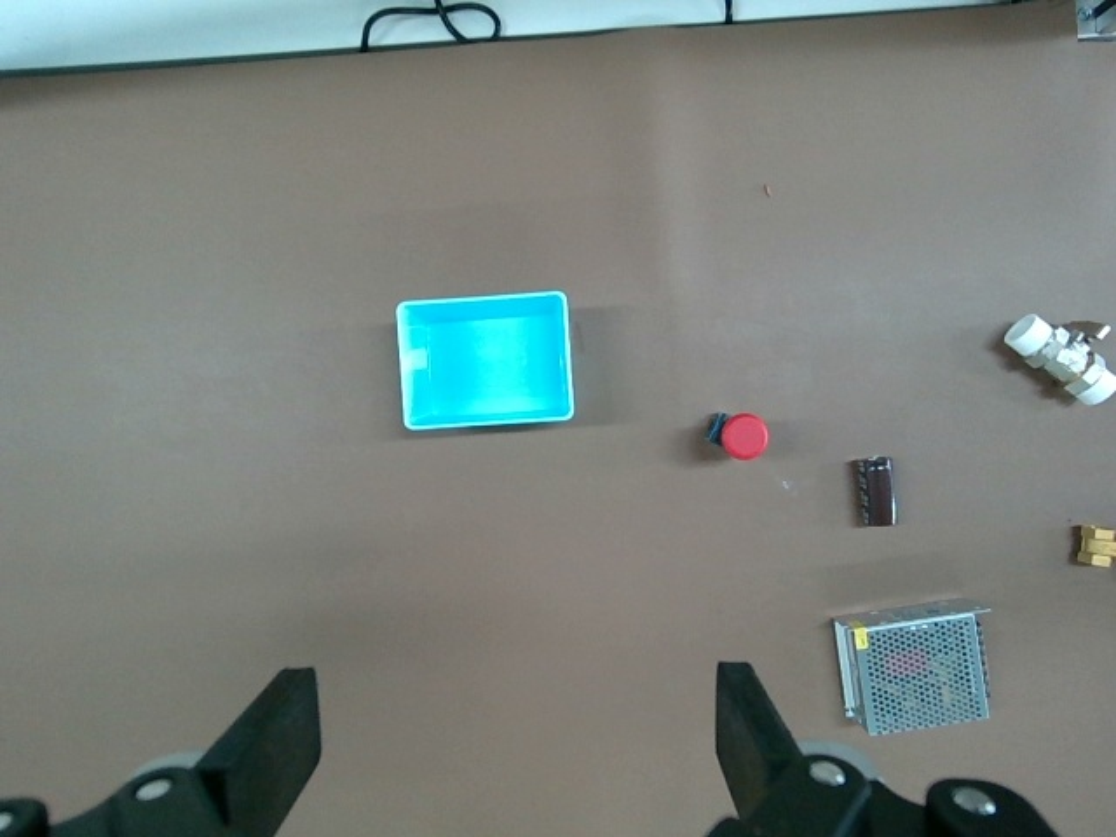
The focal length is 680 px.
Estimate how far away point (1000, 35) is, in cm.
61.9
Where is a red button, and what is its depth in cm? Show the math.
Pixel: (745, 431)
Edge pixels: (721, 436), (768, 436)
Span in the image = 768 - 721 = 47 px
Physical span ~ 3.8 cm
Distance = focal length * physical span / span in the image = 680 * 3.8 / 47 = 55.0 cm
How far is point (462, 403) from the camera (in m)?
0.638
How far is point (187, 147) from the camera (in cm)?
63.9
